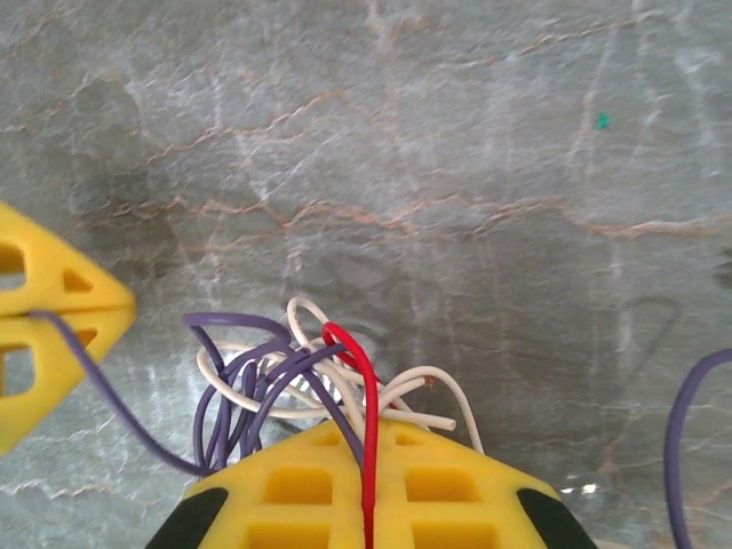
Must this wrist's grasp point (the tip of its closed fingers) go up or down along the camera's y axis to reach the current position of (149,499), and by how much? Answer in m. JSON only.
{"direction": "down", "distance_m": 0.035}

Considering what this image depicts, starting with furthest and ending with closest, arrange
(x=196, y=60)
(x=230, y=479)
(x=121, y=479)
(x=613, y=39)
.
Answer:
1. (x=121, y=479)
2. (x=196, y=60)
3. (x=613, y=39)
4. (x=230, y=479)

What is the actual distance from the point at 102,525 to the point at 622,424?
6.14 inches

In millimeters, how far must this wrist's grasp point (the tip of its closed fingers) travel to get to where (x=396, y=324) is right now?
27

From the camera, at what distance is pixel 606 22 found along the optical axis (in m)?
0.09

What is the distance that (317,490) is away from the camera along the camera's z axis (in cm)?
7.1

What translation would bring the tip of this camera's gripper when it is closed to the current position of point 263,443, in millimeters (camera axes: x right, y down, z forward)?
(-30, 12, 28)

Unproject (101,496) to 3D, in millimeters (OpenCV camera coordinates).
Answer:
(-86, 72, 141)

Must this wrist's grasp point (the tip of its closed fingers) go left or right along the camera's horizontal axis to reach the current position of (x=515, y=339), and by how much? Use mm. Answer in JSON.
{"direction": "right", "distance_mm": 32}

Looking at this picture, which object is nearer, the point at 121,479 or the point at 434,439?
the point at 434,439

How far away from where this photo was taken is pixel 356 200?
0.348ft

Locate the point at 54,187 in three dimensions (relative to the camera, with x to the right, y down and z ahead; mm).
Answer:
(-94, -25, 131)

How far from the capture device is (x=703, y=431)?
9.1 cm

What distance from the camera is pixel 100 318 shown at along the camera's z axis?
0.327ft

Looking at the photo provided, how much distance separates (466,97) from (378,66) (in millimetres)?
21

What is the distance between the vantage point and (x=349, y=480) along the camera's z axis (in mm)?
66

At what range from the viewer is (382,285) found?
0.11 meters

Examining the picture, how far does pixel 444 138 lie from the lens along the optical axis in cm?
9.9

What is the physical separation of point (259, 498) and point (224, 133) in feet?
0.28

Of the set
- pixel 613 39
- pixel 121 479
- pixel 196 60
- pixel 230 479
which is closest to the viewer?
pixel 230 479

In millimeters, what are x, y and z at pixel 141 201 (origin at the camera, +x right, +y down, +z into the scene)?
(-64, -19, 123)

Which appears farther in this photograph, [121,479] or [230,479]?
[121,479]

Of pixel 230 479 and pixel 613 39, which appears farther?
pixel 613 39

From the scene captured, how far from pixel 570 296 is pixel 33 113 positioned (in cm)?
15.5

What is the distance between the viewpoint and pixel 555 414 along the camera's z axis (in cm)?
9.9
